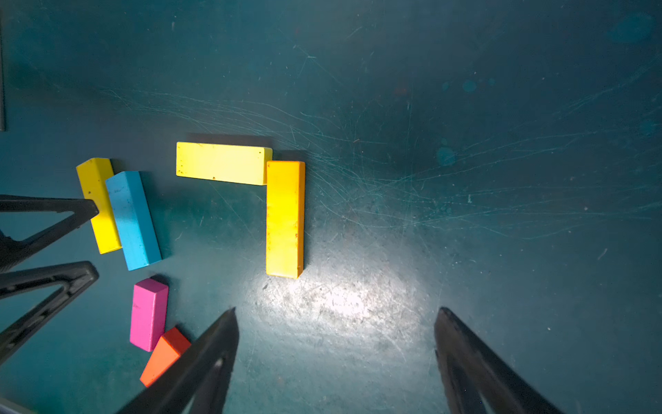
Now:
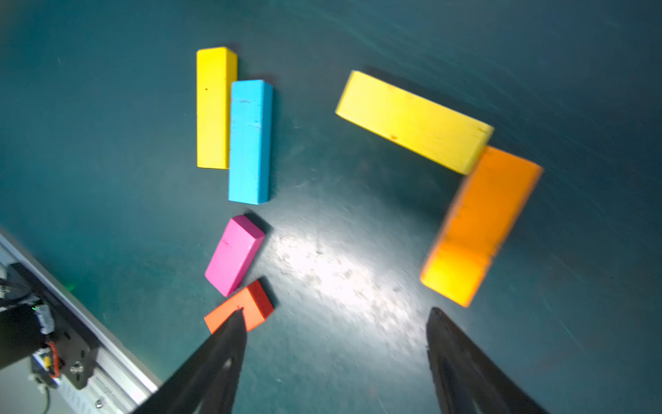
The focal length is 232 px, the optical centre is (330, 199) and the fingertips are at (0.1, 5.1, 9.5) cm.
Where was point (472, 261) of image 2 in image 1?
[289, 244]
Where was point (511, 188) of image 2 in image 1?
[290, 183]
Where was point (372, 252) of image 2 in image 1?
[241, 266]
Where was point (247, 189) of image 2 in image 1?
[138, 256]
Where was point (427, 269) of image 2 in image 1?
[266, 263]
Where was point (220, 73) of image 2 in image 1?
[95, 177]
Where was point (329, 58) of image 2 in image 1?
[167, 137]
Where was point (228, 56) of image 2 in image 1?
[98, 163]
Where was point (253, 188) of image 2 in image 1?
[141, 253]
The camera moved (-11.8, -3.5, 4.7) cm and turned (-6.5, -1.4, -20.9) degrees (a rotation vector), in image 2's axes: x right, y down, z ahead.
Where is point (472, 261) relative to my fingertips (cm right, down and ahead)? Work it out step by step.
In image 1: (289, 244)
Lens distortion: small
With the camera's turn undone = (289, 244) rotated by (6.5, 1.4, 20.9) degrees = (287, 201)
Parallax in x = 287 − 472 = -185 px
Pixels from centre = 287 − 330 = -43 px
Depth = (focal length × move right − pixels from centre × move ahead) / parallax = (232 × (-11.8) − (-43) × 4.7) / (-185) = (-2737.6 − (-202.1)) / (-185) = -2535.5 / (-185) = 13.7 cm
Right of the camera ≈ 8.4 cm
Down from the camera ≈ 3.4 cm
Offset = (right, down, depth) − fingertips = (8.4, 3.4, 13.7) − (0.1, 5.1, 9.5) = (8.3, -1.7, 4.2) cm
Would the fingertips close on that exact spot? no
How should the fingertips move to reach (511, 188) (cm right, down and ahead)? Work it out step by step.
In image 1: (290, 183)
Lens distortion: small
With the camera's turn undone = (290, 183) rotated by (6.5, 1.4, 20.9) degrees = (308, 144)
Parallax in x = 308 − 511 = -203 px
Pixels from centre = 308 − 330 = -22 px
Depth = (focal length × move right − pixels from centre × move ahead) / parallax = (232 × (-11.8) − (-22) × 4.7) / (-203) = (-2737.6 − (-103.4)) / (-203) = -2634.2 / (-203) = 13.0 cm
Right of the camera = (x − centre x) × depth / focal length = (511 − 330) × 13.0 / 232 = 10.1 cm
Down from the camera = (y − centre y) × depth / focal length = (188 − 199) × 13.0 / 232 = -0.6 cm
Offset = (right, down, depth) − fingertips = (10.1, -0.6, 13.0) − (0.1, 5.1, 9.5) = (10.0, -5.7, 3.5) cm
Would the fingertips close on that exact spot? no
